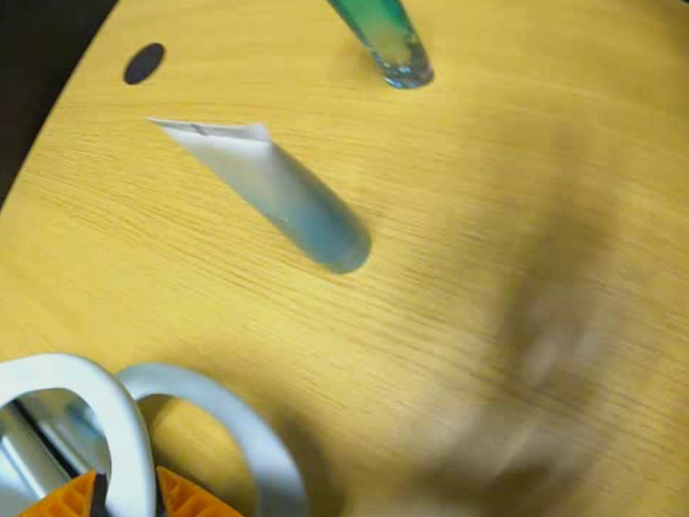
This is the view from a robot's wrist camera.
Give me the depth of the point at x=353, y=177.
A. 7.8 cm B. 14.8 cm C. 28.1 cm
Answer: C. 28.1 cm
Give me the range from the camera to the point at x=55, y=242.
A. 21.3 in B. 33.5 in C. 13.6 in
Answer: C. 13.6 in
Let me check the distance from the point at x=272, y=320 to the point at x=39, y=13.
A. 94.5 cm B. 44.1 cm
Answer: B. 44.1 cm
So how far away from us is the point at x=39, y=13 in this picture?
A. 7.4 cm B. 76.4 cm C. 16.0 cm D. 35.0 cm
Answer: D. 35.0 cm
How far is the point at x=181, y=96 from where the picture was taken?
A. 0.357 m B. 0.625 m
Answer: A. 0.357 m
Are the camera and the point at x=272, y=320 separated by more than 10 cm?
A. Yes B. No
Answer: A. Yes
